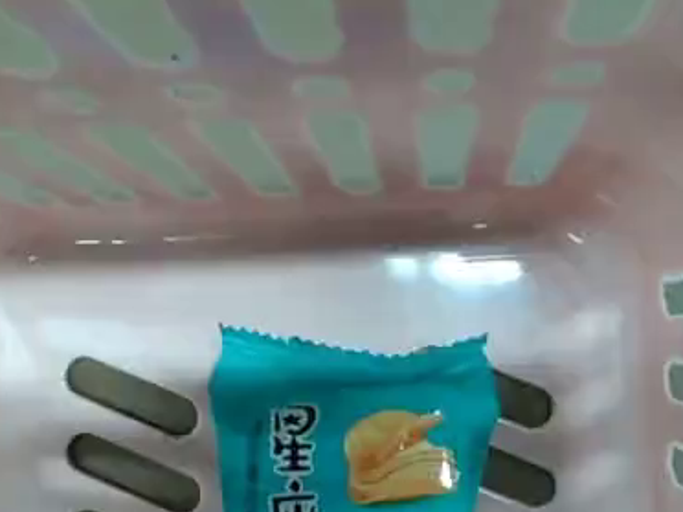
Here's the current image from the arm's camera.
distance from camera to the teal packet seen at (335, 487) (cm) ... 12.6
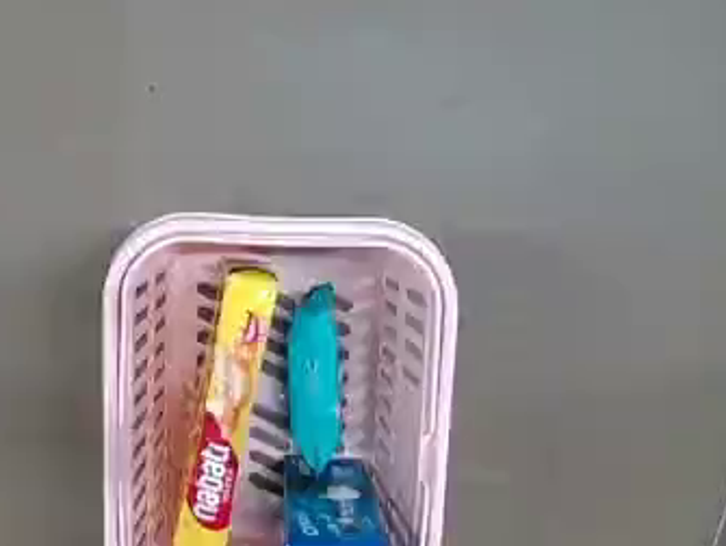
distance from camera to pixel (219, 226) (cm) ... 46.2
